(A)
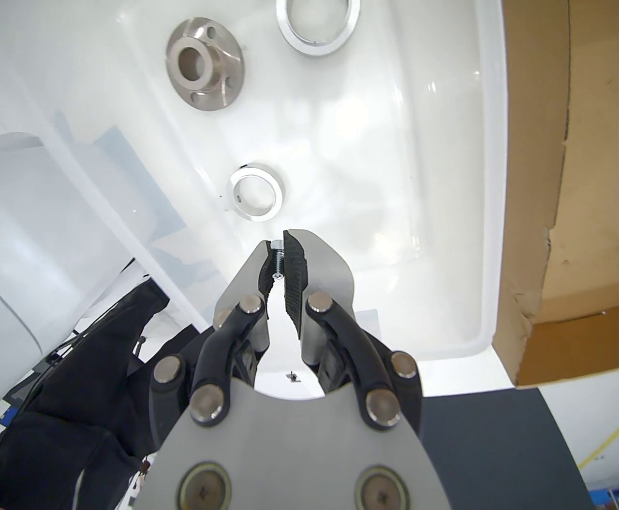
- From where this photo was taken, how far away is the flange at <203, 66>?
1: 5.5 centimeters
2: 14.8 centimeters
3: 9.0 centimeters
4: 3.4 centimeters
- 2
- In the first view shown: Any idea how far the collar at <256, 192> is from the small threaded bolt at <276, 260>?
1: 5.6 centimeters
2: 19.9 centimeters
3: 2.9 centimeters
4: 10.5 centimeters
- 4
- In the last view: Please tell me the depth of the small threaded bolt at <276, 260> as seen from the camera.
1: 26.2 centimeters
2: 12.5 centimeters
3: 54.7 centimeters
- 2
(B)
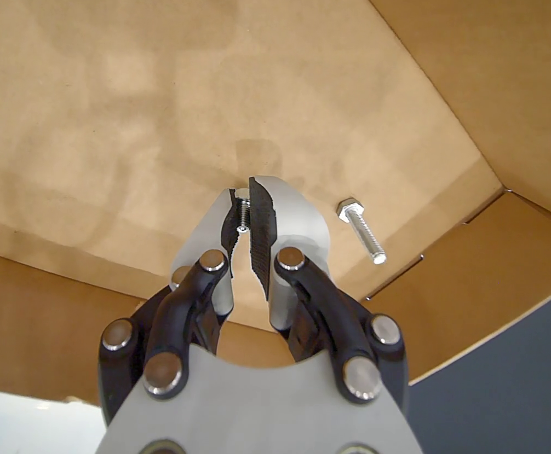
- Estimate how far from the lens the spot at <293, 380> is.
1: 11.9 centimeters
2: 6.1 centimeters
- 2
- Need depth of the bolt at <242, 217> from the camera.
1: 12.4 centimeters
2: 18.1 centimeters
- 1
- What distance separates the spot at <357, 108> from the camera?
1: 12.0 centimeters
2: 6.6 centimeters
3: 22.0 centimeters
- 1
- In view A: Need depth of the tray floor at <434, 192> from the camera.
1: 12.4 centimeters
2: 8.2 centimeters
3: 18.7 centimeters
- 3
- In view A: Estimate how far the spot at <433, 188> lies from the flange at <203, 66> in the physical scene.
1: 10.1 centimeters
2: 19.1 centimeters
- 2
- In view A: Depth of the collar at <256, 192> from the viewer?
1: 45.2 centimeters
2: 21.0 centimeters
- 2
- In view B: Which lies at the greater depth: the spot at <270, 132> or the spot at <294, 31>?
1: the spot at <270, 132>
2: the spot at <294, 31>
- 1
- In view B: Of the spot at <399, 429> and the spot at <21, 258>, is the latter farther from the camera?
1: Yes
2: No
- 1
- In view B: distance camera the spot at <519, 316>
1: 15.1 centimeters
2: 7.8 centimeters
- 1
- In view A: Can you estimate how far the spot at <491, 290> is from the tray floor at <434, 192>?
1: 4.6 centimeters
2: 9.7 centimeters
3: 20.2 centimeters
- 2
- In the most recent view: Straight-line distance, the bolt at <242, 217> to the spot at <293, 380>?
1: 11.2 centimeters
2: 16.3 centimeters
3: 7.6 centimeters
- 3
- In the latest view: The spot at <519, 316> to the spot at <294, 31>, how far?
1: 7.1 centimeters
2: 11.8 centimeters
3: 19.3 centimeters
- 3
